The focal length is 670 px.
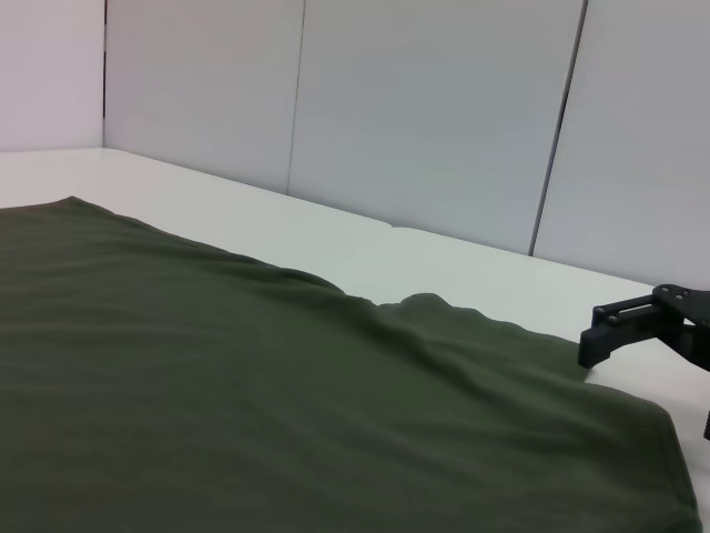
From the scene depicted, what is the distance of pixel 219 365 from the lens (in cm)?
44.1

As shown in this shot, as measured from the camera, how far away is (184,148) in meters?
1.072

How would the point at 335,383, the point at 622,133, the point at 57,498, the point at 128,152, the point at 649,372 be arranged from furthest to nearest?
the point at 128,152, the point at 622,133, the point at 649,372, the point at 335,383, the point at 57,498

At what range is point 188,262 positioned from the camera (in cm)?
63.7

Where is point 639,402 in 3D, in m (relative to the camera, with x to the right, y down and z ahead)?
(0.189, 0.085, 0.441)

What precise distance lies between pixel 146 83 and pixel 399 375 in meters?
0.800

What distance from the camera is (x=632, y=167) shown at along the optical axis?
0.724 meters

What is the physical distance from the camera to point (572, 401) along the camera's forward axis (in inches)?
17.61

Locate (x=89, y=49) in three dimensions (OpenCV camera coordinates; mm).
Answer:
(-404, -347, 1070)

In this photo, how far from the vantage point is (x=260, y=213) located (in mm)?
860

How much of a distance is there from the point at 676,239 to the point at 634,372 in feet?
0.881

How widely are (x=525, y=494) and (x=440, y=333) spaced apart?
19.3 centimetres

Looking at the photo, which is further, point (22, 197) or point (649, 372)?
point (22, 197)

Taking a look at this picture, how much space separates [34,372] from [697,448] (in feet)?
1.325

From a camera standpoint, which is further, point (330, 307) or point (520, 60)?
point (520, 60)

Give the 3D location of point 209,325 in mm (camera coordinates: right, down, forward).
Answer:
(-102, 41, 500)

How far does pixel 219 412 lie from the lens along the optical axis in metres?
0.387

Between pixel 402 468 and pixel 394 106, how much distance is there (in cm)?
59.1

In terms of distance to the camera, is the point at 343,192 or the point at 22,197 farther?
the point at 343,192

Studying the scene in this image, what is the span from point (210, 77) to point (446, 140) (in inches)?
15.44

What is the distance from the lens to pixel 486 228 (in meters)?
0.832

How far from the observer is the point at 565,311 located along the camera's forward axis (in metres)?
0.634

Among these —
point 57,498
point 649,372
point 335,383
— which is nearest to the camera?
point 57,498
